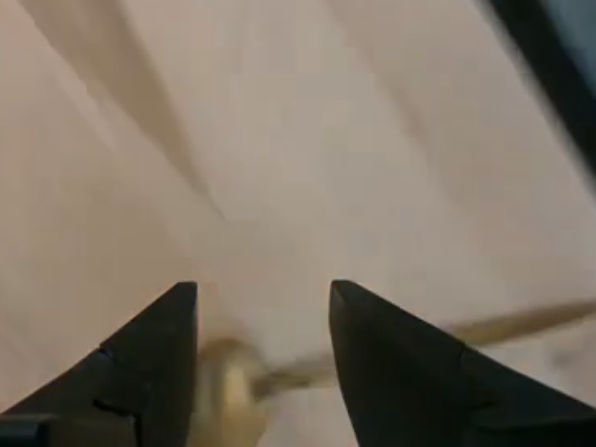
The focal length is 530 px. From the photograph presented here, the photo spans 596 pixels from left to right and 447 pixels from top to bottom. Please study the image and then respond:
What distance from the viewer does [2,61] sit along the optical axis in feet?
0.49

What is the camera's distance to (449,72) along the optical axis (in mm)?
202

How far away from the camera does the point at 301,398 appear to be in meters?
0.19

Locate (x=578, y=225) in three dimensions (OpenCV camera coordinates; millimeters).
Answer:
(109, 1, 224)

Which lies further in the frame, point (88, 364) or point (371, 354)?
point (371, 354)

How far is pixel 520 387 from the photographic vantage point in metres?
0.07

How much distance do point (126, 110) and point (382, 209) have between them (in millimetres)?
96

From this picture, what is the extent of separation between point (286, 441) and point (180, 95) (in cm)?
12.5

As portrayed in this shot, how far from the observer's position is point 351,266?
0.19 m

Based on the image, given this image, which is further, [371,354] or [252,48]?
[252,48]

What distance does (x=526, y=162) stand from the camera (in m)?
0.21

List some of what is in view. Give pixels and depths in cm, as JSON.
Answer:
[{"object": "gold spoon", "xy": [231, 403], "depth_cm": 17.9}]

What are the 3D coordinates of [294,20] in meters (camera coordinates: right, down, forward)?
(-0.002, -0.070, 0.181)

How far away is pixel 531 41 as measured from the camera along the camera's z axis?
0.21 metres

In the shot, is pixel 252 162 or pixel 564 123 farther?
pixel 564 123

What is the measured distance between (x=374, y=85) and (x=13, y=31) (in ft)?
0.40

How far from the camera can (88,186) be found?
0.16 m

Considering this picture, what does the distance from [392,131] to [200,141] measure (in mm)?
70
